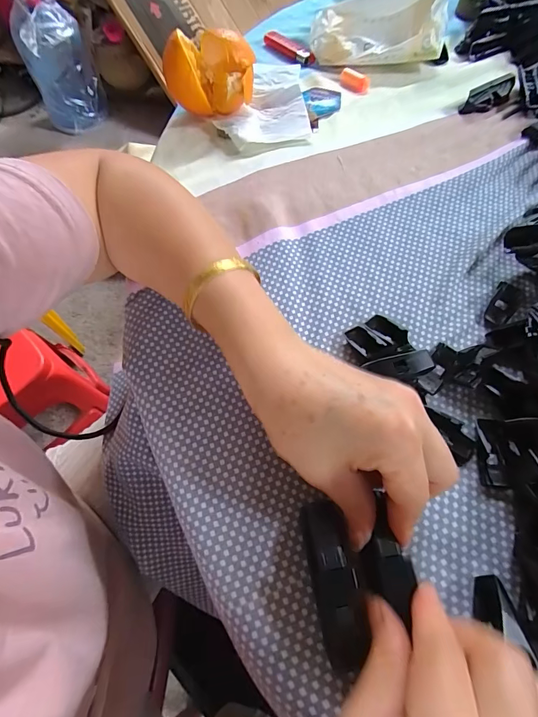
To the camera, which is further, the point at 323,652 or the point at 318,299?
the point at 318,299

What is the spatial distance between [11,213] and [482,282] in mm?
317

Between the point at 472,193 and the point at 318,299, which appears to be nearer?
the point at 318,299

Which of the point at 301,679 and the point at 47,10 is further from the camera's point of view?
the point at 47,10

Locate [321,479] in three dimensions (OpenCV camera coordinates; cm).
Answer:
(2.6, 5.9, 17.9)

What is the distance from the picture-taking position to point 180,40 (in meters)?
0.35

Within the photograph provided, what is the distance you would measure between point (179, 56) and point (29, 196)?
235 millimetres

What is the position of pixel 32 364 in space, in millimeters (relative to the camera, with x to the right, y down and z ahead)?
(-520, 13, 831)

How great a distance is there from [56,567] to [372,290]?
0.27 m

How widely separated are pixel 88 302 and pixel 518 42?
1308 millimetres

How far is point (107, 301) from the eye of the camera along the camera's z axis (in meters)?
1.31

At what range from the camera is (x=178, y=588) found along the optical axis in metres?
0.36

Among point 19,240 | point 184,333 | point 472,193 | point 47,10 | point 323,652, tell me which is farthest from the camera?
point 47,10

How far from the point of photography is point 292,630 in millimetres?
187

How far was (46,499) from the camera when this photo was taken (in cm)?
23.8

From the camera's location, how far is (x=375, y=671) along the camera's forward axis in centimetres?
15.4

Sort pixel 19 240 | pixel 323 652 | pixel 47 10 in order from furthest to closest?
1. pixel 47 10
2. pixel 19 240
3. pixel 323 652

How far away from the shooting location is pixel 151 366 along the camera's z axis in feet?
0.84

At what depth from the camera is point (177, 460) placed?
0.23 meters

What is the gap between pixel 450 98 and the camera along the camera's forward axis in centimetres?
39.9

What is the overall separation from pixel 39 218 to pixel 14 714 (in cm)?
25.4

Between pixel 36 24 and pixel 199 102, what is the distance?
1911mm

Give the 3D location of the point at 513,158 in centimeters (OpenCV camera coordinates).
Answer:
(23.9, -19.5, 34.5)
